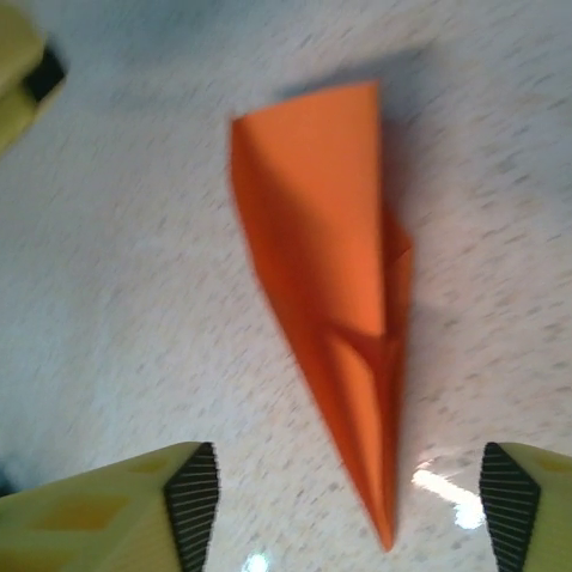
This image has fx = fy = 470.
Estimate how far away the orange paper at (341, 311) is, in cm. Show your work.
True size ≈ 19.0 cm
Edge pixels: (296, 98), (392, 545)
Size in the image = √((392 - 296)² + (545 - 98)²) = 457 px
Depth = focal length · true size / size in the image = 470 · 19.0 / 457 = 19.5 cm
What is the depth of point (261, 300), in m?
0.25
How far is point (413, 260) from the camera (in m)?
0.19
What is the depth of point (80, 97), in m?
0.37
